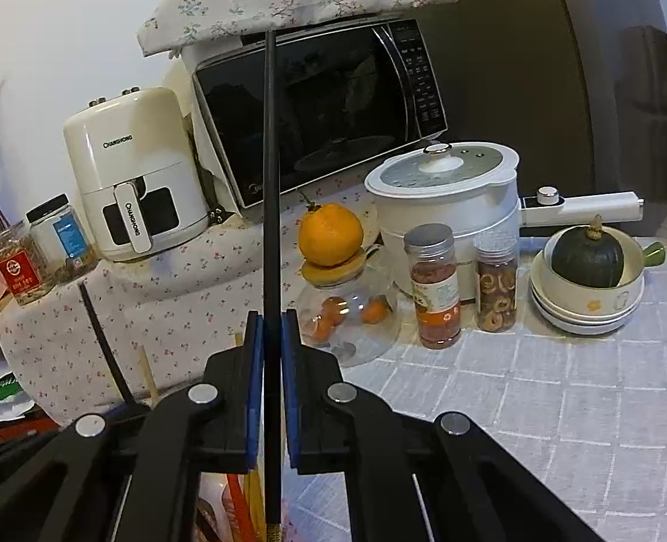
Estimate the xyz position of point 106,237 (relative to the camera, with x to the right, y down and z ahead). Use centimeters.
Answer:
(-39.9, -5.2, 55.0)

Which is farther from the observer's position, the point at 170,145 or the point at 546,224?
the point at 170,145

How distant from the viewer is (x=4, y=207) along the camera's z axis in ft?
1.996

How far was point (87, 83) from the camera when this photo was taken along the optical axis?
0.614m

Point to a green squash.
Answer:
[586, 263]

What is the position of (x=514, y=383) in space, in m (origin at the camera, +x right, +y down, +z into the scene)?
(0.204, 0.127, 0.353)

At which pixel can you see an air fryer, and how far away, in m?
(133,174), 0.517 m

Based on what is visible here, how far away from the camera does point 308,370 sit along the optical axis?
93 mm

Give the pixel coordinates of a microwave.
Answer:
[327, 110]

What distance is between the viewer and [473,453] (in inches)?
2.54

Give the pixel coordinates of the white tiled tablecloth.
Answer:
[545, 421]

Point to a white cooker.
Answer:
[451, 192]

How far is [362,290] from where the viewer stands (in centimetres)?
45.3

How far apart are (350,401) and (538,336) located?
41.2cm

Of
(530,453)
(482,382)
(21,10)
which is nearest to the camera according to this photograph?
(530,453)

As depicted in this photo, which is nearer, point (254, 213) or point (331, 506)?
point (331, 506)

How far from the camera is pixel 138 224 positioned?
500 mm

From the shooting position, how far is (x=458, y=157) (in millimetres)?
492

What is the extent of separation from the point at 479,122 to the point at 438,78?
0.159 metres

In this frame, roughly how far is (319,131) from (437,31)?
479 millimetres

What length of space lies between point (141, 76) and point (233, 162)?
1.390 feet

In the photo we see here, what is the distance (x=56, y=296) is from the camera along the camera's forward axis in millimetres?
516
